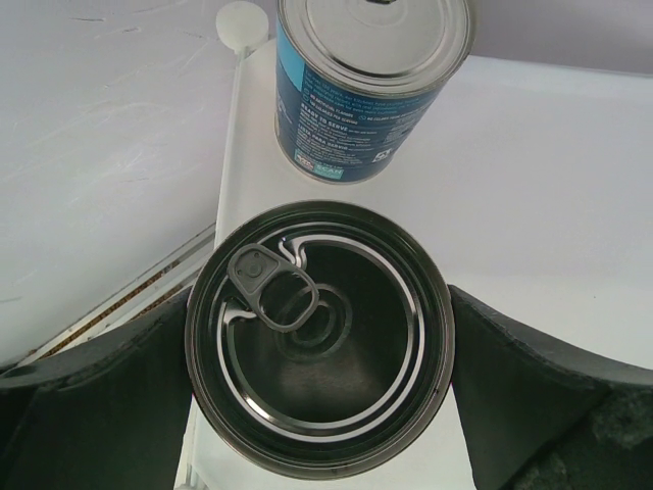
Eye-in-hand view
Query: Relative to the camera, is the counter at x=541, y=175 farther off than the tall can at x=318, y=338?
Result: yes
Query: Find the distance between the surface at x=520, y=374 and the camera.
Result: It's roughly 8 cm from the lens.
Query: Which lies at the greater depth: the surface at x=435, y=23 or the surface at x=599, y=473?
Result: The surface at x=435, y=23 is the farther one.
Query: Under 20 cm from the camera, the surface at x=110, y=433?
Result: yes
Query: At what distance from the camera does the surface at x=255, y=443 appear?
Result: That's 11 cm.
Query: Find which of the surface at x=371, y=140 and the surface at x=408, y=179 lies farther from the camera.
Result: Probably the surface at x=408, y=179.
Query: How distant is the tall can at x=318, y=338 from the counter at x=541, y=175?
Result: 23 cm or so.
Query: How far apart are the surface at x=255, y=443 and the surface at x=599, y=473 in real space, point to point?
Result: 8 cm or so.
